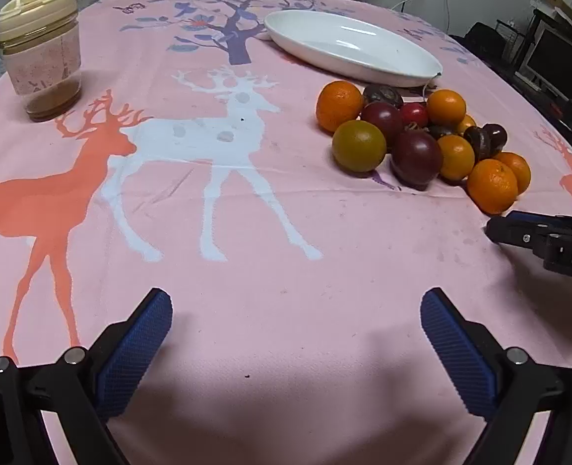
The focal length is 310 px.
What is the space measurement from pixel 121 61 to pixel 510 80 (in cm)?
132.0

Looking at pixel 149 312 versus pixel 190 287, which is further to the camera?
pixel 190 287

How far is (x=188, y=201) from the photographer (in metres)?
0.175

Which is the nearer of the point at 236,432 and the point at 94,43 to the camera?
the point at 236,432

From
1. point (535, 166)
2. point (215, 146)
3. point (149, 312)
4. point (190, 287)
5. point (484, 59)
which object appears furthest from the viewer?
point (484, 59)

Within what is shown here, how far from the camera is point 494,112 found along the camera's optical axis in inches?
13.85

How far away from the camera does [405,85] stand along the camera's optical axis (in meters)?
0.300

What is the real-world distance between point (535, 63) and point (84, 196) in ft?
6.189

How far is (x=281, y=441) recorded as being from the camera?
10.6 centimetres

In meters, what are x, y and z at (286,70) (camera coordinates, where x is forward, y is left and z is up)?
(0.297, 0.000, 0.174)

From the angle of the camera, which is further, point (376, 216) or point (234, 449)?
point (376, 216)

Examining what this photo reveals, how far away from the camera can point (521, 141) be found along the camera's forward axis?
1.035 ft

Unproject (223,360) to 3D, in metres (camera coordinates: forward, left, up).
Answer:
(0.126, 0.028, -0.057)

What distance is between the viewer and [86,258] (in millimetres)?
143

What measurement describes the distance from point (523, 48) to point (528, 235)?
5.708ft

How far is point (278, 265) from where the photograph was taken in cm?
16.0

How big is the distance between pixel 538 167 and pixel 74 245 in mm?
471

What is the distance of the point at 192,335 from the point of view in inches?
5.16

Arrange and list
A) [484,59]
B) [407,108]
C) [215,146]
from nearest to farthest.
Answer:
1. [215,146]
2. [407,108]
3. [484,59]

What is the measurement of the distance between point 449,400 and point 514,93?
603 mm

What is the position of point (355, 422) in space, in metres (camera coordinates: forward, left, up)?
(0.114, -0.030, -0.085)

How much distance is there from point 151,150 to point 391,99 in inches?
8.80

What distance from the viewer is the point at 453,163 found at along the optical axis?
212mm
